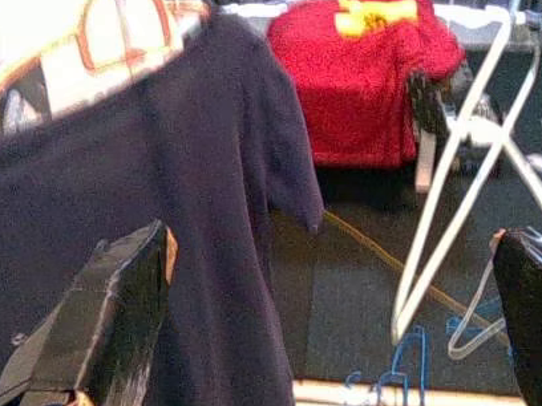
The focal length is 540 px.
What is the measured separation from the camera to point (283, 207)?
1.817ft

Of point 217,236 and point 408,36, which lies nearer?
point 217,236

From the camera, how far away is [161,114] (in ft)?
1.38

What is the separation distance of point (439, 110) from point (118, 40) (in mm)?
981

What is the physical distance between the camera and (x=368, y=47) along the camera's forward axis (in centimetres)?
138.4

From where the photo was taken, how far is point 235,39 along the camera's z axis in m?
0.45

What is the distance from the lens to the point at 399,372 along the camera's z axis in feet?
3.50

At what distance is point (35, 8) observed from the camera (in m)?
0.39

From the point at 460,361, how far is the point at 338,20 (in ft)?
3.13

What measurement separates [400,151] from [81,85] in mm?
1040

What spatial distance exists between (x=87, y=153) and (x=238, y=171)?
5.44 inches

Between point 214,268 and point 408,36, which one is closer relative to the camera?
point 214,268

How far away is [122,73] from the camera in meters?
0.42

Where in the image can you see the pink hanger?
(104, 24)

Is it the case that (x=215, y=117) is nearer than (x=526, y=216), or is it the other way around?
(x=215, y=117)

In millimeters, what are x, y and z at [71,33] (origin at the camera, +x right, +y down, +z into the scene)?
(-153, -130, 408)

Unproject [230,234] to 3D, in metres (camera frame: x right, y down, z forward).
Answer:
(-0.037, 0.028, 0.496)

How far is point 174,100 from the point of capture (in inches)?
16.74
